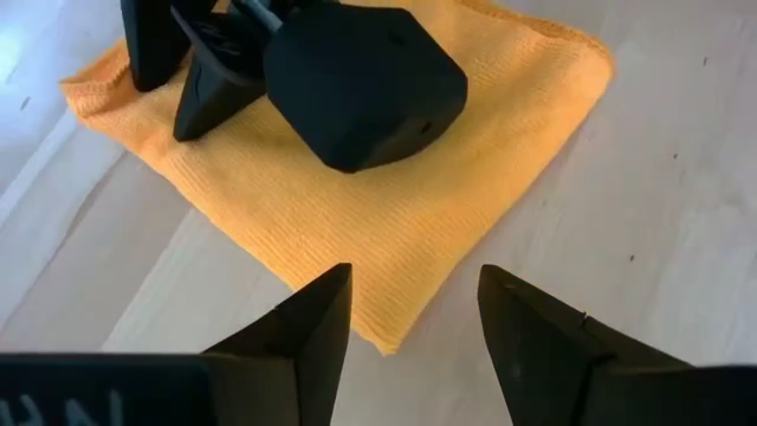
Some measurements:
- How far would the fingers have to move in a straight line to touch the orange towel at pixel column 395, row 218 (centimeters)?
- That's about 4.6 centimeters.
